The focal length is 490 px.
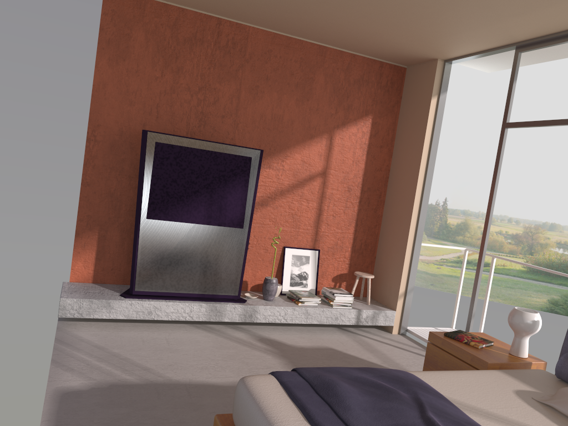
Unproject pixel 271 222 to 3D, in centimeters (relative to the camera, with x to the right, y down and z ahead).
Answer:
(-14, 10, 559)

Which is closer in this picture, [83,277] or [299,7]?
[299,7]

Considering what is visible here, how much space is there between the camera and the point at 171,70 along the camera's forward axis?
4988 mm

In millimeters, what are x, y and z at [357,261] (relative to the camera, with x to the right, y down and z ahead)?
(908, 599, 6075)

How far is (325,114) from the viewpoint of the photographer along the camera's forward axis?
223 inches

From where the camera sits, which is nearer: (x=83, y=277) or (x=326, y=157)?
(x=83, y=277)

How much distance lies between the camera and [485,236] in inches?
187

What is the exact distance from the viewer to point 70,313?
172 inches

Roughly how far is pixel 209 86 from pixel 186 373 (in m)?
2.89

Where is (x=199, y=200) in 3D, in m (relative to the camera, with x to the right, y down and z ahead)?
(-0.83, -0.12, 4.82)

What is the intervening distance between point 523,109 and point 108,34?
1985 centimetres

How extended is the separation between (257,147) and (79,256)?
7.08ft

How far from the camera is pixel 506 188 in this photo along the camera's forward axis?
20.8m

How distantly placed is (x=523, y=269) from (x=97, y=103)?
794 inches

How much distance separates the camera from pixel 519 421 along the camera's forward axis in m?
2.46

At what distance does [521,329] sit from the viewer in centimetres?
352

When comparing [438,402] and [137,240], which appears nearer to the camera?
[438,402]

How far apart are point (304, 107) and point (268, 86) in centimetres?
47

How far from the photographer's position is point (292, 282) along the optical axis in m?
5.69

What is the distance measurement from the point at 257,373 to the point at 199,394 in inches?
25.3

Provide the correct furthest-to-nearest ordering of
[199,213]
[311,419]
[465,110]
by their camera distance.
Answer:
1. [465,110]
2. [199,213]
3. [311,419]

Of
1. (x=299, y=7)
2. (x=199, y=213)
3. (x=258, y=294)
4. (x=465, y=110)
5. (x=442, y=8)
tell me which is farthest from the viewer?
(x=465, y=110)

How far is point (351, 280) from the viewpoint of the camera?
19.9 feet
